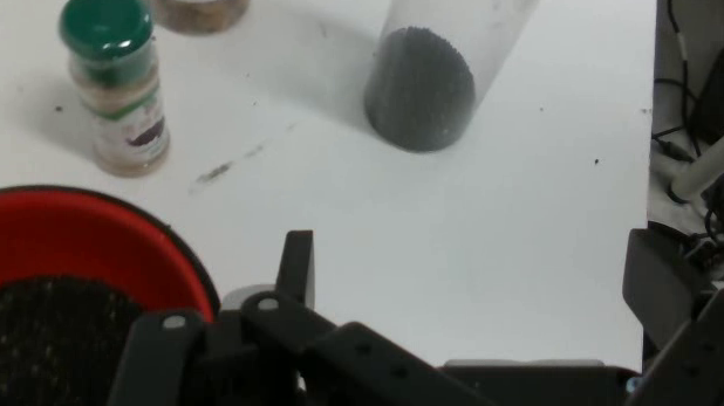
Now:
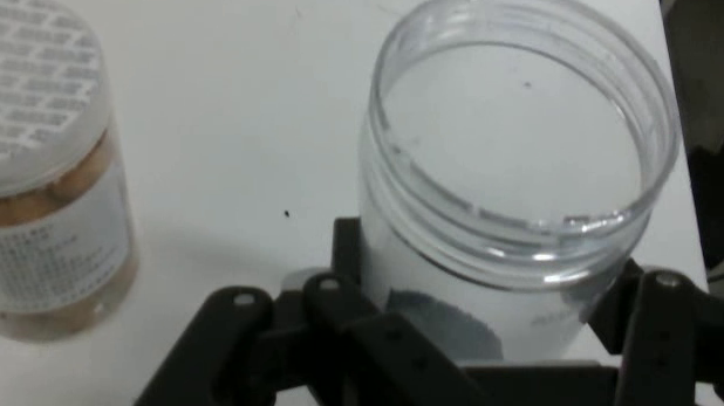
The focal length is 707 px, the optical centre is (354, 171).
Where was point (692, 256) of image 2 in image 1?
[647, 38]
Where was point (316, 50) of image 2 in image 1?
out of view
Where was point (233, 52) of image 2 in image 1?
out of view
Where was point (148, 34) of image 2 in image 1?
out of view
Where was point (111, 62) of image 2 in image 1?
out of view
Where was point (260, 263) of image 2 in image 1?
[332, 9]
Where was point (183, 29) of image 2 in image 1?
out of view
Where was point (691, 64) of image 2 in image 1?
out of view
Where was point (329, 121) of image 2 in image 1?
out of view
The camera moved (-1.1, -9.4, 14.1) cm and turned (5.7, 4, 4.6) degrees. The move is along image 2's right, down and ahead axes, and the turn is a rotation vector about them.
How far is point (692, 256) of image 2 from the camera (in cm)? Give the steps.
In image 1: (647, 38)
Lens distortion: small
Without the rotation = (647, 38) rotated by (-5.7, -4, -4.6) degrees = (579, 92)
Parallax in y = 92 − 256 = -164 px
Pixels from centre = 92 − 171 = -79 px
Depth = (focal length × move down − pixels from centre × move ahead) ÷ parallax = (707 × (-9.4) − (-79) × 14.1) ÷ (-164) = (-6645.8 − (-1113.9)) ÷ (-164) = -5531.9 ÷ (-164) = 33.7 cm
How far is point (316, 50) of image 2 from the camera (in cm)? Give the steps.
In image 1: out of view, so can't triangulate
Depth ≈ 37.8 cm
